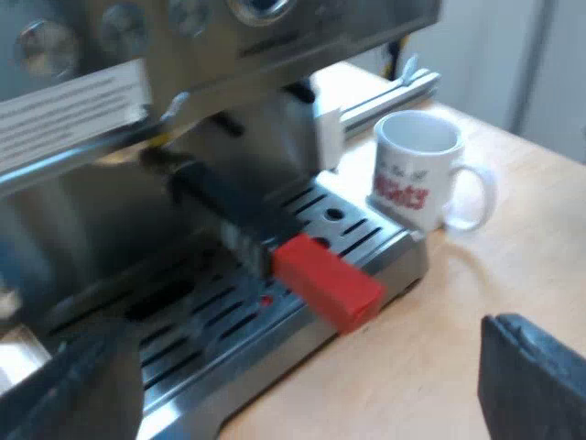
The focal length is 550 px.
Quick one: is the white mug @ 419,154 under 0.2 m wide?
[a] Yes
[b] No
[a] Yes
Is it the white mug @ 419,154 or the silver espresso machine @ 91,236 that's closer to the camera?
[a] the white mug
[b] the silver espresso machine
[b] the silver espresso machine
